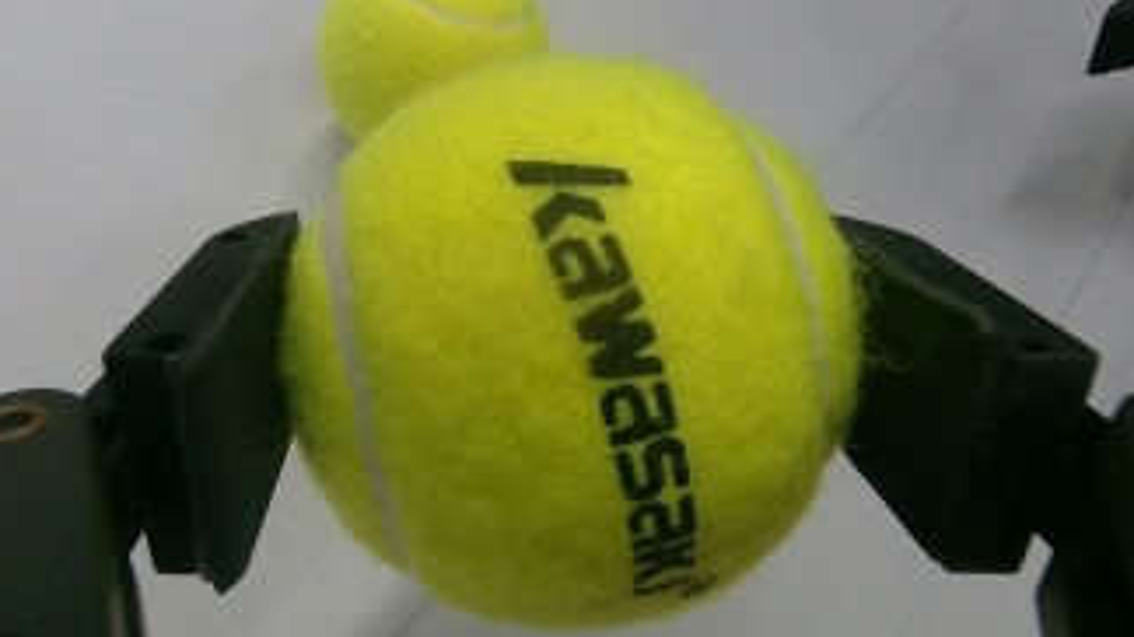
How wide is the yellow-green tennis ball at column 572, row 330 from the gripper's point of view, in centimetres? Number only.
6.5
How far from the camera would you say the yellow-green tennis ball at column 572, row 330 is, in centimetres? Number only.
7.6
